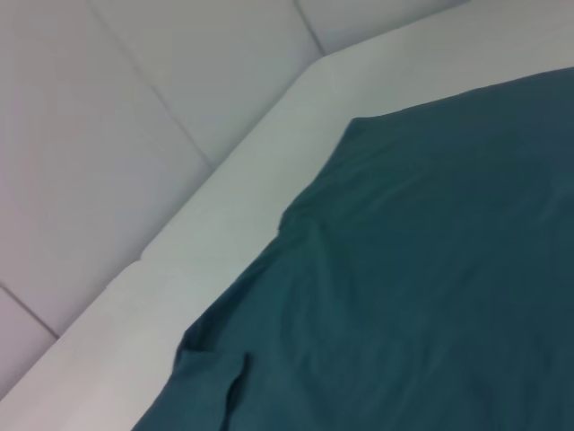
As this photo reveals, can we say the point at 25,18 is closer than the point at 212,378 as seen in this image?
No

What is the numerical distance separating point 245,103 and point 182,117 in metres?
0.146

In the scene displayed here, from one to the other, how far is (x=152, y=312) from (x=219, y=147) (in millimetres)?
413

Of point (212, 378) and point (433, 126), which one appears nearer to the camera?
point (212, 378)

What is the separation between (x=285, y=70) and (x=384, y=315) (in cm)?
78.9

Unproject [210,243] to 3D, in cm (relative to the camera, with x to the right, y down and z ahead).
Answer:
(-11.3, 3.6, 75.4)

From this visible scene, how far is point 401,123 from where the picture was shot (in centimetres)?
69.4

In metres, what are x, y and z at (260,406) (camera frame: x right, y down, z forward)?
(-0.025, 0.150, 0.436)

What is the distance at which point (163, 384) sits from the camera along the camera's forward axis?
1.812 feet

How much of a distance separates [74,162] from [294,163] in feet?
1.108

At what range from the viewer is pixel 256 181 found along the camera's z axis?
835 mm

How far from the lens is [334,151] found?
0.740m

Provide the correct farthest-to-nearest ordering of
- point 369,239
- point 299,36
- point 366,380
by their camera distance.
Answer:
point 299,36
point 369,239
point 366,380

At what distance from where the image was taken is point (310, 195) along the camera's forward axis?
2.210 feet

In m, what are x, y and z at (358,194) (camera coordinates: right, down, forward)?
(0.075, -0.027, 0.616)

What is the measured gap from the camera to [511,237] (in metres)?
0.429

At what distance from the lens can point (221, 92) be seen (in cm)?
101.7

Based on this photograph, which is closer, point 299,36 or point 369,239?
point 369,239

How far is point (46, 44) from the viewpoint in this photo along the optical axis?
0.807 m

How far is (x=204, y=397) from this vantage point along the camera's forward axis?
48.0cm

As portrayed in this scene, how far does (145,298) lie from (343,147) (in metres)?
0.336

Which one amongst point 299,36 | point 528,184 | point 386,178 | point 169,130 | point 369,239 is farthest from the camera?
point 299,36

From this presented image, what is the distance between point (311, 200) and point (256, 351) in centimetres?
22.8
